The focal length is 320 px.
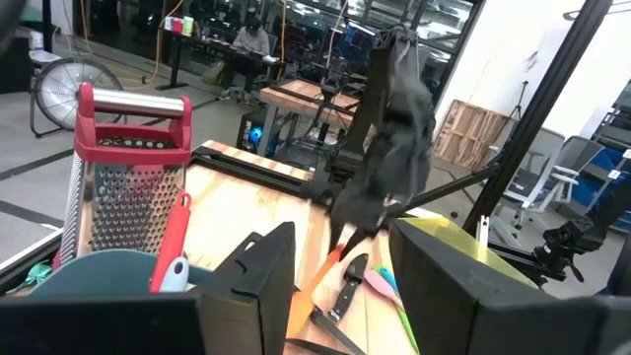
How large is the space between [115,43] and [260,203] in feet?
17.147

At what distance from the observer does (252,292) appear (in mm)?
60

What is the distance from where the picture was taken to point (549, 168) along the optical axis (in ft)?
9.090

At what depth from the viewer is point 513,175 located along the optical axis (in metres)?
0.746

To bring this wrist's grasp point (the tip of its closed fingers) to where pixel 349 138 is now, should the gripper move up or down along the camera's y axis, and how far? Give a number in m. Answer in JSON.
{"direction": "up", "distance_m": 0.118}

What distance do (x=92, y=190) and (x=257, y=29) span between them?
455.0 centimetres

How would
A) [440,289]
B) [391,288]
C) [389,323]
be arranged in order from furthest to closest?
[391,288], [389,323], [440,289]

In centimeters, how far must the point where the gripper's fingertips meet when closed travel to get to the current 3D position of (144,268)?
30.2

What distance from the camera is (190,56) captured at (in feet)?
15.794

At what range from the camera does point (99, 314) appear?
34 mm

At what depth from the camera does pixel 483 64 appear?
4.406 metres

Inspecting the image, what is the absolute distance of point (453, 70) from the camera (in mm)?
4561

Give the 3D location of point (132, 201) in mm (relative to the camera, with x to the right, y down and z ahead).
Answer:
(-213, 24, 366)

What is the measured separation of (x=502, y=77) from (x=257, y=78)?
343.5cm

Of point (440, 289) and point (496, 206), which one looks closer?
point (440, 289)

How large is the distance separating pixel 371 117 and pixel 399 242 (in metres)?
0.627

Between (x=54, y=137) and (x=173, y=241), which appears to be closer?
(x=173, y=241)

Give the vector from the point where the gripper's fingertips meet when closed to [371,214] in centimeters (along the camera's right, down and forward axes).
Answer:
(6.1, 2.5, 31.3)

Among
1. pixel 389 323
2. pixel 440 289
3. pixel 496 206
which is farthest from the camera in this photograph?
pixel 496 206

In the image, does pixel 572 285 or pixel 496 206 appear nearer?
pixel 496 206

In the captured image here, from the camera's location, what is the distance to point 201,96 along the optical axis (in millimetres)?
4672

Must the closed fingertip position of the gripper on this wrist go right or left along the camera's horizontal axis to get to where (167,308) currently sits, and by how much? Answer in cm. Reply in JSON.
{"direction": "left", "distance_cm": 2.7}

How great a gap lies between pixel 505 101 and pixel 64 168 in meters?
5.050

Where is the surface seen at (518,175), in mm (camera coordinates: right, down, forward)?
(1839, -53, 2908)

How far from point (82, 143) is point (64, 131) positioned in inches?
110.30

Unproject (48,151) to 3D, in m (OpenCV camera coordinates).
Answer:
(-1.847, -0.202, 2.170)

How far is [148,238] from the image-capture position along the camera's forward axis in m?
0.400
